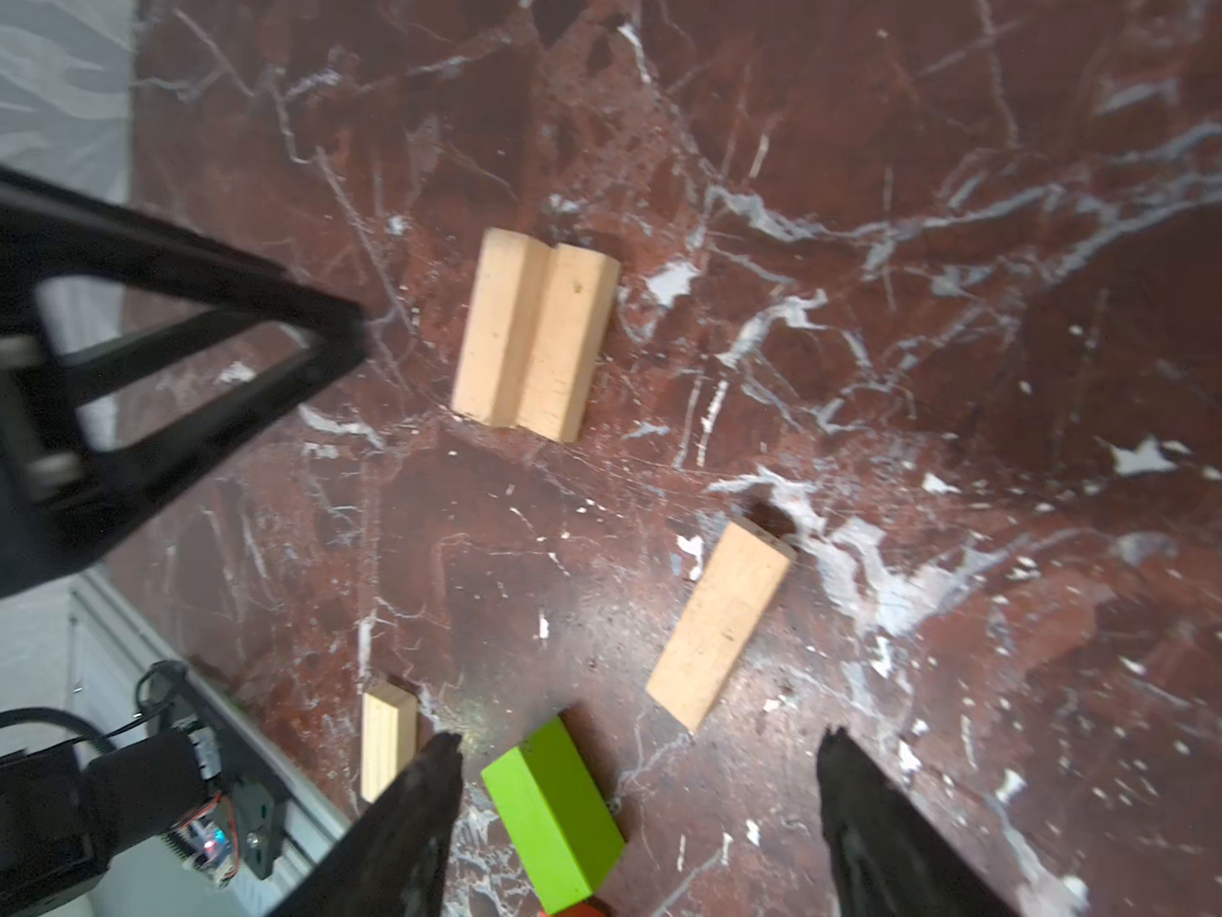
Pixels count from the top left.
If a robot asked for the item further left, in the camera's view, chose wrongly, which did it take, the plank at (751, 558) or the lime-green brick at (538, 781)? the plank
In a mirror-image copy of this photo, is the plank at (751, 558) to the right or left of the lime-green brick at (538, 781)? left
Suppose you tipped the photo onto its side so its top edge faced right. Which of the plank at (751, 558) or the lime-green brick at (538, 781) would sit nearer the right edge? the plank
